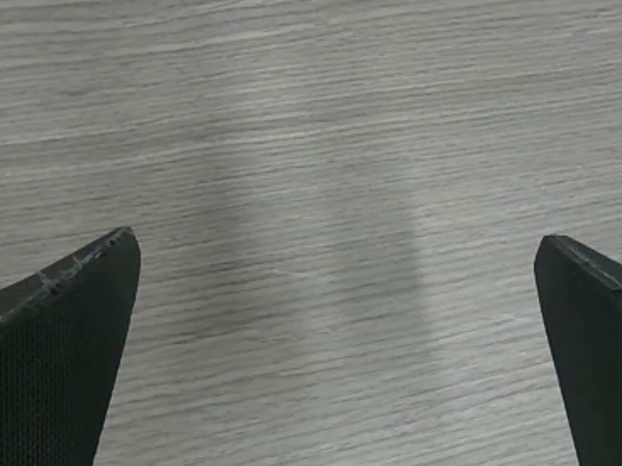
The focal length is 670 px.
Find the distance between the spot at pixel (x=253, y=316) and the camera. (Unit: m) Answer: 0.230 m
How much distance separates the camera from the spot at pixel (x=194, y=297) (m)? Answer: 0.228 m
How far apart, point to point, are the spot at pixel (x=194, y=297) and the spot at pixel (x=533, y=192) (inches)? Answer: 5.0 in
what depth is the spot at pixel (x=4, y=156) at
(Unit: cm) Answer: 22.1 cm
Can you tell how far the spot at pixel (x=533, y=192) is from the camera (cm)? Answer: 24.4 cm
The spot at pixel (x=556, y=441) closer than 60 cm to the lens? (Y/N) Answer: Y
